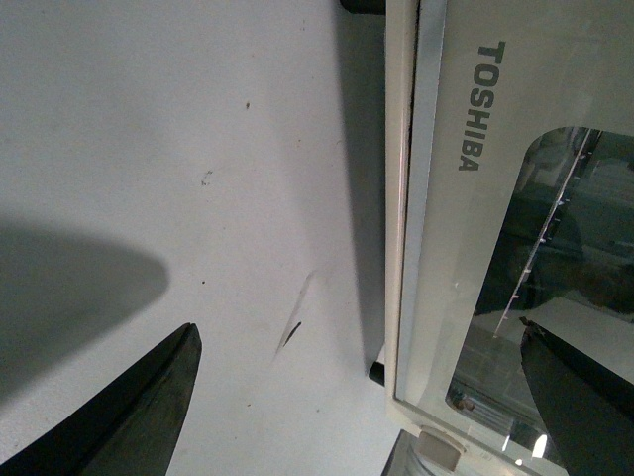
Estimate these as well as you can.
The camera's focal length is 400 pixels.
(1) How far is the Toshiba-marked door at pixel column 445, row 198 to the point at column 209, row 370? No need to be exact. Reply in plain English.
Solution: The distance of the Toshiba-marked door at pixel column 445, row 198 from the point at column 209, row 370 is about 10 cm.
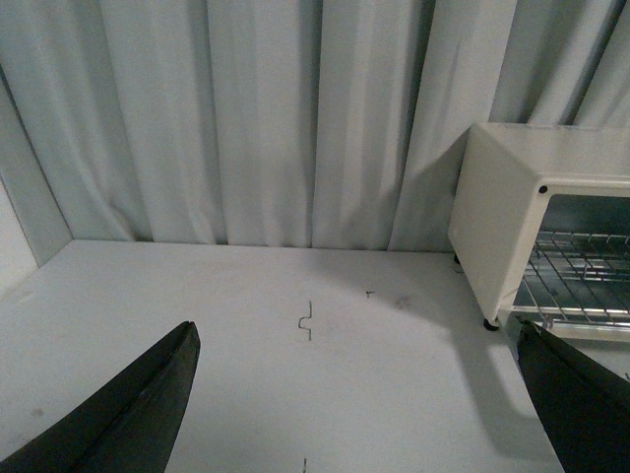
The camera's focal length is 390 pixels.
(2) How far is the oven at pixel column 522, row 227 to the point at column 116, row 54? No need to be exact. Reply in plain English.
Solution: The distance of the oven at pixel column 522, row 227 from the point at column 116, row 54 is about 47 cm.
